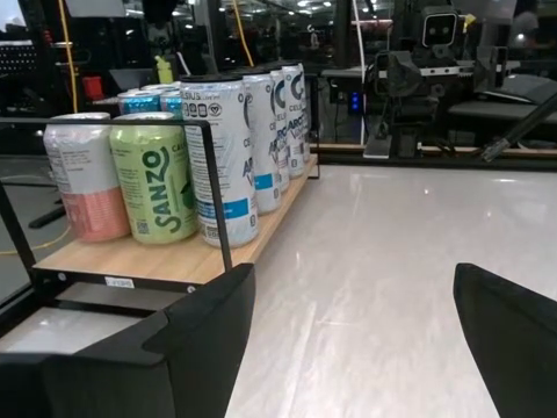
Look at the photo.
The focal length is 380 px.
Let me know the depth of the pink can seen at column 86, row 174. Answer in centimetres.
34.4 cm.
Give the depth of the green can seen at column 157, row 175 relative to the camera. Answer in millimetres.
344 mm.
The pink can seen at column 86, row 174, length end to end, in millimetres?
114 mm.
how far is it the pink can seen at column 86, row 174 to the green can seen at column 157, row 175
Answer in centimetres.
6.6 cm.
